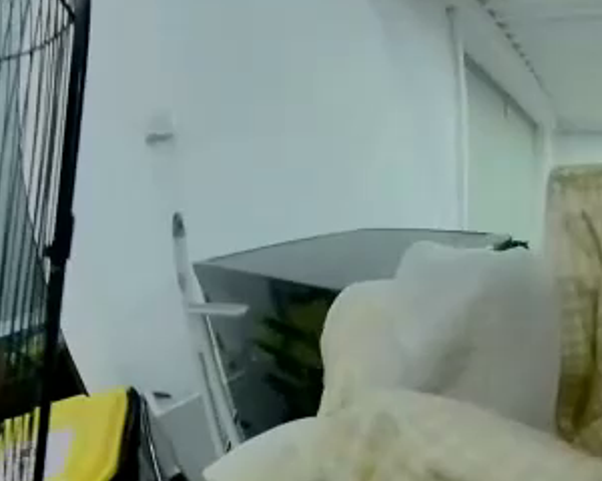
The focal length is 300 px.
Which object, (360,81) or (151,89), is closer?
(151,89)

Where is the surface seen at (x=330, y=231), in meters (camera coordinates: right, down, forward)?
(0.117, -0.039, 1.260)

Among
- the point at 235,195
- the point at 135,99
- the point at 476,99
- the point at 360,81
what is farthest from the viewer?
the point at 476,99

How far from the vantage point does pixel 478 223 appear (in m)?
2.54

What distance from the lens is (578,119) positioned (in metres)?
3.82

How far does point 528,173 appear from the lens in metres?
3.74

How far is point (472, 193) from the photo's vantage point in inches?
95.50

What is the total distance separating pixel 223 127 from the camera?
0.99 meters

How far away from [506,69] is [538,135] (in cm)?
213.6

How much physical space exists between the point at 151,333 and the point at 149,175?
448 millimetres

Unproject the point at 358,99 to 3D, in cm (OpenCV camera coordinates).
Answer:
(23.3, -63.3, 134.5)

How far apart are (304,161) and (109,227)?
691mm

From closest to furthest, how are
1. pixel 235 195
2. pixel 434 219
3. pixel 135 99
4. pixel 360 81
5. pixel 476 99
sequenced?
pixel 135 99
pixel 235 195
pixel 360 81
pixel 434 219
pixel 476 99

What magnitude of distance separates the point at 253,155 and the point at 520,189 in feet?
12.69

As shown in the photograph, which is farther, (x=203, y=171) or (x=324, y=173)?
(x=324, y=173)

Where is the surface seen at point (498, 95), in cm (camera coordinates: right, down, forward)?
(202.5, -171.7, 291.6)

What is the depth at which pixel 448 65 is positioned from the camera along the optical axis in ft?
6.32

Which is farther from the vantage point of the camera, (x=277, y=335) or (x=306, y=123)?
(x=306, y=123)

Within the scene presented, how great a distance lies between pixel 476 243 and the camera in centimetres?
54.2

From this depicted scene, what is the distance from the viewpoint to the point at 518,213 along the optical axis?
346.5 centimetres

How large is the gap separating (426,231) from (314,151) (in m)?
0.60

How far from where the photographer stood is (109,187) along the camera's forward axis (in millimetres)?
796

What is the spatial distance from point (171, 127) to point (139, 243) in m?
0.34
